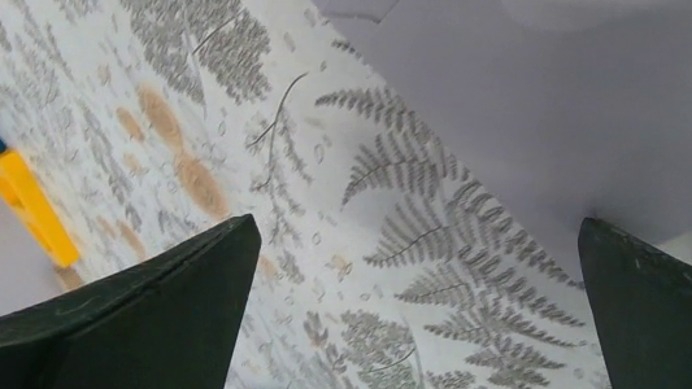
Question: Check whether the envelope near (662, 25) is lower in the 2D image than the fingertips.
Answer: no

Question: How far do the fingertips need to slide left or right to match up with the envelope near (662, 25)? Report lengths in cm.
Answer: right 5.1 cm

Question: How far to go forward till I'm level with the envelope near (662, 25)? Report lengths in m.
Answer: approximately 0.011 m

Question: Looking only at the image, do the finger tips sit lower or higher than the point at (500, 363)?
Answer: higher

